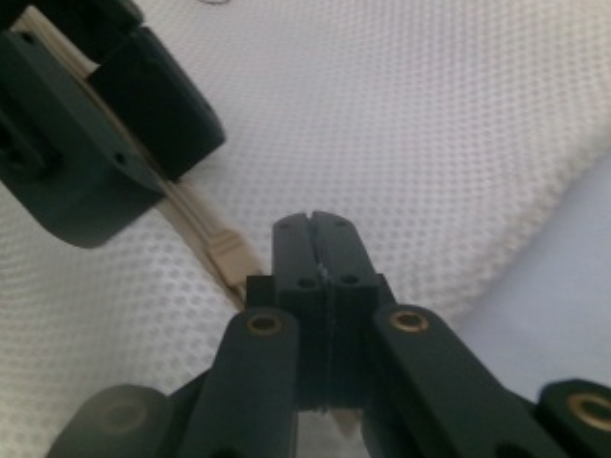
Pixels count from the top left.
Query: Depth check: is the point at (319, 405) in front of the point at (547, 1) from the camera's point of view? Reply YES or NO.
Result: YES.
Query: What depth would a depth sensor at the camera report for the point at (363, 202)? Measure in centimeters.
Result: 14.3
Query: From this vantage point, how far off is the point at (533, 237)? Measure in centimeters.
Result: 15.1
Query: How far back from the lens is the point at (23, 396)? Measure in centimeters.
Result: 9.2
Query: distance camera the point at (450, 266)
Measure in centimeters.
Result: 12.2
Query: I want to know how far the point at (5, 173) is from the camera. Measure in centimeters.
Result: 6.7
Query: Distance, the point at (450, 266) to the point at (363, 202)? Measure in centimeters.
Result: 3.4
